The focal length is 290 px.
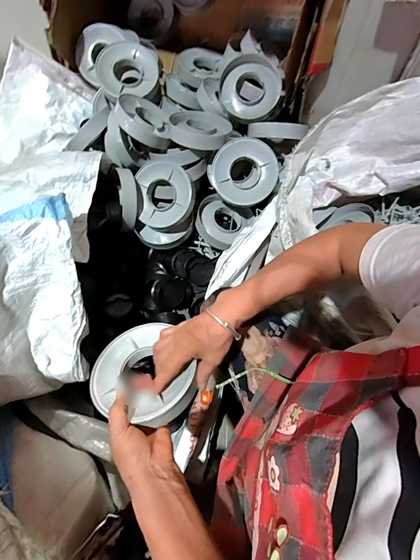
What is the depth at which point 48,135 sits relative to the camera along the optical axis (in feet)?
2.921

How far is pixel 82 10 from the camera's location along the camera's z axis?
3.256 ft

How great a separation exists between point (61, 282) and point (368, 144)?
2.242 feet

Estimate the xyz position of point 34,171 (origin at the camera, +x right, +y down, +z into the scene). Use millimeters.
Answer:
(-370, -229, 606)

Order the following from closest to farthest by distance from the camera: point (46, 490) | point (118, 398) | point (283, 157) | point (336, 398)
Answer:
1. point (336, 398)
2. point (118, 398)
3. point (46, 490)
4. point (283, 157)

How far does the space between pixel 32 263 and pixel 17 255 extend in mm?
24

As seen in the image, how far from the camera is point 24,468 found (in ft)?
1.521

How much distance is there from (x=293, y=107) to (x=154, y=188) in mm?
430

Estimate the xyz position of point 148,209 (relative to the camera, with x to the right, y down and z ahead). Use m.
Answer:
(-0.148, -0.170, 0.698)

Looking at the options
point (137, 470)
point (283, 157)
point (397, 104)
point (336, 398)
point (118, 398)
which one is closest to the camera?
point (336, 398)

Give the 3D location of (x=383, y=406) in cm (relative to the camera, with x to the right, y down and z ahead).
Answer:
(13.3, 9.7, 22.1)

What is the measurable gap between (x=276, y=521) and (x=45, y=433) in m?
0.460

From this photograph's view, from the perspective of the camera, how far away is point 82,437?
54.5 cm

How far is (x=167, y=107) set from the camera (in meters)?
0.798

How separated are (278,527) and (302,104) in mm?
909

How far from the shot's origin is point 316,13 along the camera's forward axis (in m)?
0.668

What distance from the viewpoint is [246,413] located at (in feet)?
1.527

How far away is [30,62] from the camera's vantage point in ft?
2.849

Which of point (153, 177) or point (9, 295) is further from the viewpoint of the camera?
point (153, 177)

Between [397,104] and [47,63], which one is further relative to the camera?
[47,63]

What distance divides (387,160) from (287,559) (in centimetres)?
68.7

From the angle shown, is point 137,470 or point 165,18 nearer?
point 137,470

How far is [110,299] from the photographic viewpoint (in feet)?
2.247
